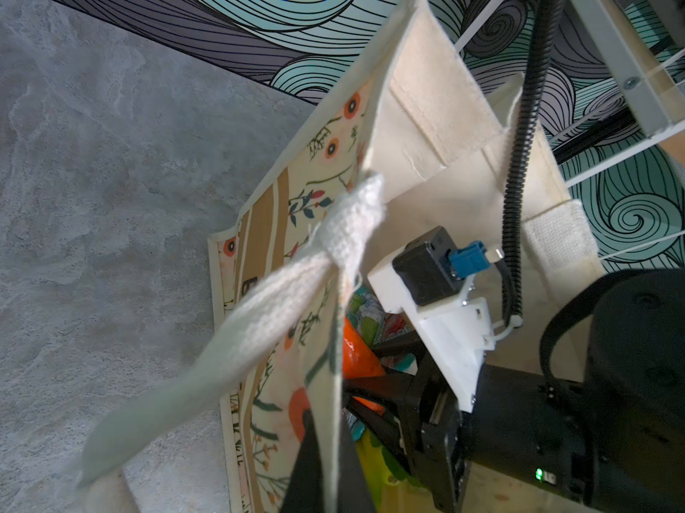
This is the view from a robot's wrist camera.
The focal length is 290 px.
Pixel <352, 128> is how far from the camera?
About 12.6 cm
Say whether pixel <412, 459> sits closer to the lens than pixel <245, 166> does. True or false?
True
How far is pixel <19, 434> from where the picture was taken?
About 21.4 cm
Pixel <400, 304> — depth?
About 16.4 cm
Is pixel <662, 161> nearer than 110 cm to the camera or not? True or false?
True
